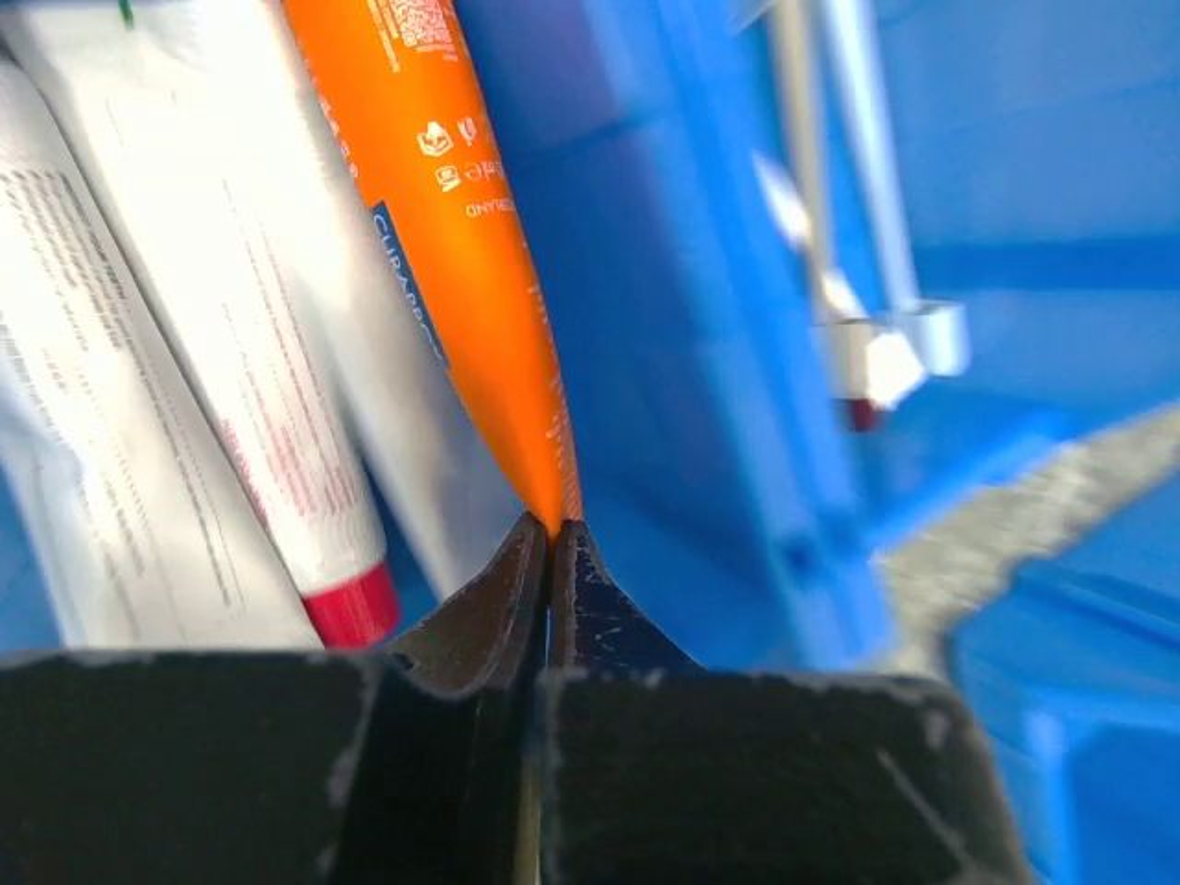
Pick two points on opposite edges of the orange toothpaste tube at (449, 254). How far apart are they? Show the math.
Actual size: about 2.4 cm
Opposite edges: (401, 274), (521, 226)
Apparent size = sqrt((521 - 401)^2 + (274 - 226)^2) = 129 px
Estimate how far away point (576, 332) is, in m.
0.167
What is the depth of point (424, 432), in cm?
19.3
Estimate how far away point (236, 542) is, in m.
0.163
